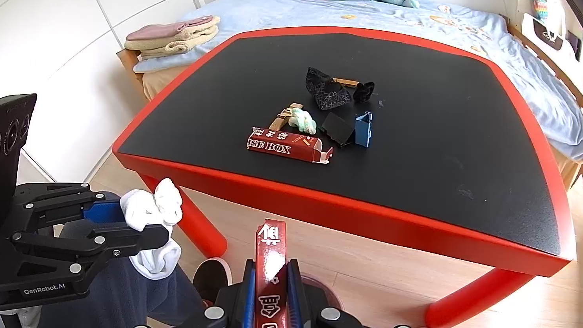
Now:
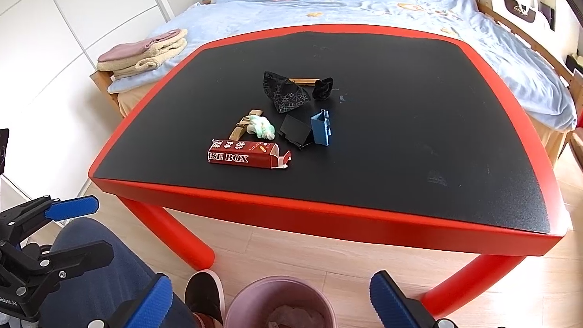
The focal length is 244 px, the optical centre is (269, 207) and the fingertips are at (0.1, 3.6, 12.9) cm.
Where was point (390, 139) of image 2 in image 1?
[424, 148]
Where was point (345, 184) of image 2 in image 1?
[382, 186]
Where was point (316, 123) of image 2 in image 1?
[360, 124]
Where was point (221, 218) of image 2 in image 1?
[256, 206]
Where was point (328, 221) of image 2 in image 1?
[364, 219]
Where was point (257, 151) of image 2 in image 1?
[300, 144]
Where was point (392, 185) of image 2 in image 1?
[424, 192]
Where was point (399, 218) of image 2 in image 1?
[427, 223]
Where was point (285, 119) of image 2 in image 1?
[327, 116]
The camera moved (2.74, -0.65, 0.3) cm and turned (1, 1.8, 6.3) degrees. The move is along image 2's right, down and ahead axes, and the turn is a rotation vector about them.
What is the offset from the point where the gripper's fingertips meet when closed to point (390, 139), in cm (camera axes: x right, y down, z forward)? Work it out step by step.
In image 1: (424, 148)
Lens distortion: too large to triangulate
Estimated depth ≈ 21.8 cm
Right of the camera ≈ 12.3 cm
Down from the camera ≈ -6.9 cm
Offset = (right, down, depth) - fingertips = (12.3, -6.9, 21.8) - (0.1, 3.6, 12.9) = (12.2, -10.5, 8.9) cm
Between the fingers? no
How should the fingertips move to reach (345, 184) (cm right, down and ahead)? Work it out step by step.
In image 1: (382, 186)
Lens distortion: too large to triangulate
Estimated depth ≈ 20.3 cm
Right of the camera ≈ 6.6 cm
Down from the camera ≈ -2.0 cm
Offset = (right, down, depth) - fingertips = (6.6, -2.0, 20.3) - (0.1, 3.6, 12.9) = (6.5, -5.6, 7.4) cm
Between the fingers? no
